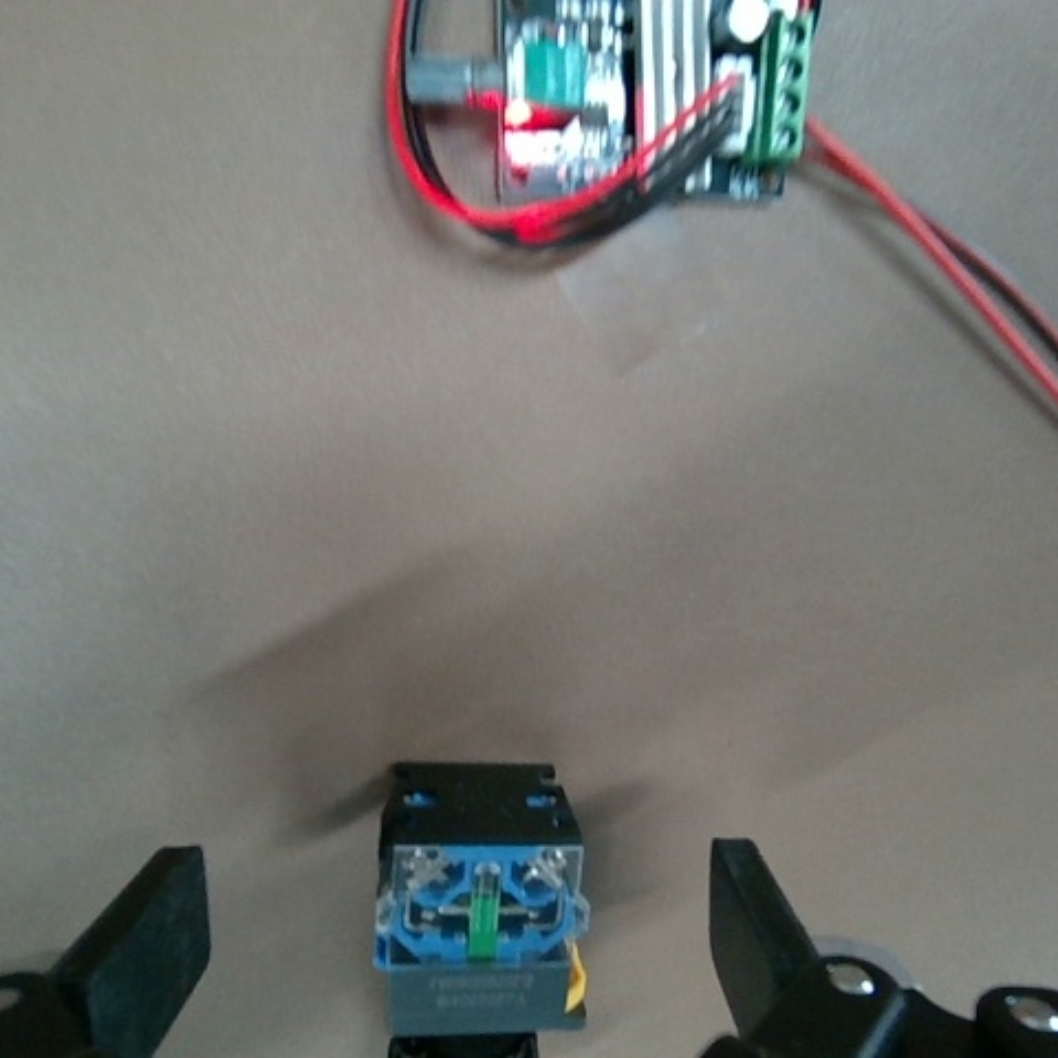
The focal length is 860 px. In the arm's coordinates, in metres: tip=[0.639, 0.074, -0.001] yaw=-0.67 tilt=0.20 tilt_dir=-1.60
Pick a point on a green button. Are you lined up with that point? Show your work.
Green button: at (479, 924)
Going straight down, the gripper lands at: (464, 861)
Error right in the picture ≈ 0.001 m
Error up in the picture ≈ 0.000 m
Picture right, in the arm's axes = (cos(yaw), sin(yaw)) = (cos(-0.67), sin(-0.67)) = (0.784, -0.621)
Picture up, in the arm's axes = (-sin(yaw), cos(yaw)) = (0.621, 0.784)
Move = error right × picture right + error up × picture up = 0.001 × (0.784, -0.621) + 0.000 × (0.621, 0.784) = (0.001, -0.001) m
Target = tip + move = (0.639, 0.074) + (0.001, -0.001) = (0.640, 0.073) m
Length of the move = √(0.001² + (-0.001)²) = 0.001 m
Lined up (within 0.02 m)? 0.001 < 0.02, so yes
